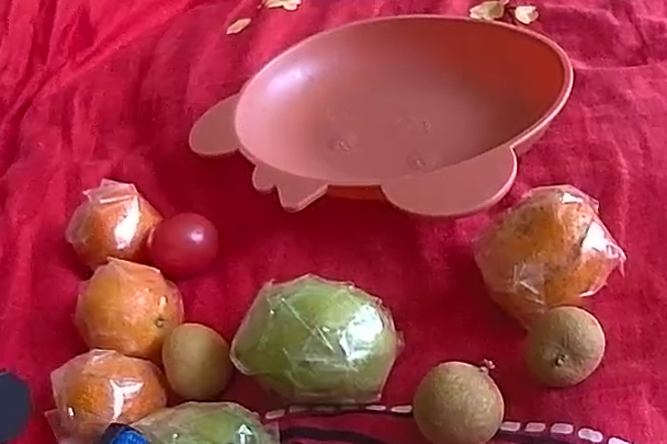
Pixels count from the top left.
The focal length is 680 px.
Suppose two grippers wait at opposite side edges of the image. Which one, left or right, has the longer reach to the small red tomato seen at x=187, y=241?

Right

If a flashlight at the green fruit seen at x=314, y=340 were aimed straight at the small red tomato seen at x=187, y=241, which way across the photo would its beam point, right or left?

Left

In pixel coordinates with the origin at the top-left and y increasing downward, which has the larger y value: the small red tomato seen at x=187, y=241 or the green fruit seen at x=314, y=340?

The green fruit

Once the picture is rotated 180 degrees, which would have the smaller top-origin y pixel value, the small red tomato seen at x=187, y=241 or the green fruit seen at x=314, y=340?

The green fruit

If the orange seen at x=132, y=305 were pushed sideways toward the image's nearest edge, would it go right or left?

Left

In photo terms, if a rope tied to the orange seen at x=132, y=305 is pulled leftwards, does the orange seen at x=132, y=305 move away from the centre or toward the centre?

Away from the centre

